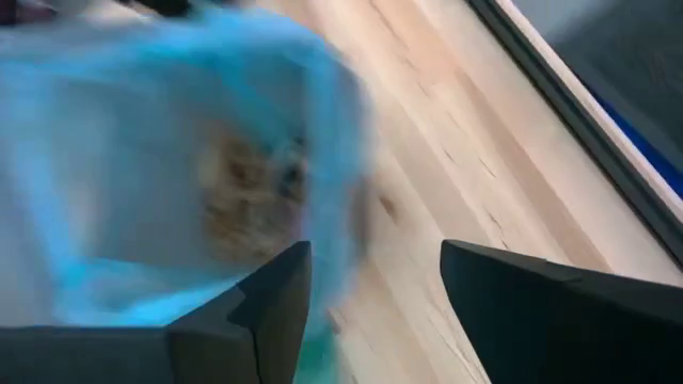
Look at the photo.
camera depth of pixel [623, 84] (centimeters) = 55.6
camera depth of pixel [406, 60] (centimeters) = 46.3
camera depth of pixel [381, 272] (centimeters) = 42.4
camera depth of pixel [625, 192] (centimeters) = 36.2
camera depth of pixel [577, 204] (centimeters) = 37.8
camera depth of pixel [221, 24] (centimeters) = 23.0
